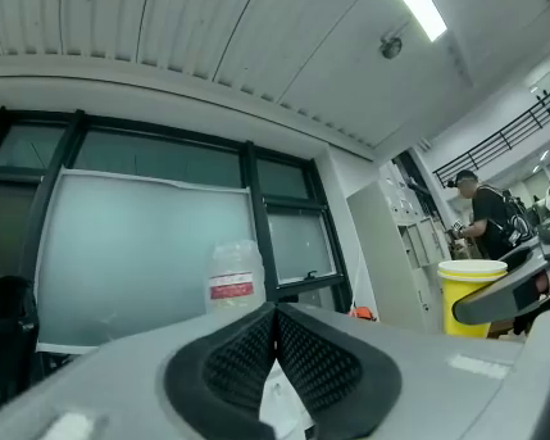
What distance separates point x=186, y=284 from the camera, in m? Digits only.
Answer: 1.25
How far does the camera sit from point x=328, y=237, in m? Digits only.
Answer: 2.10
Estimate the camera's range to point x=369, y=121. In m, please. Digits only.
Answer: 2.32
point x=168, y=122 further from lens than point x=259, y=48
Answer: Yes.
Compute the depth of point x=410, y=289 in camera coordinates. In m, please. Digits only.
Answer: 1.37
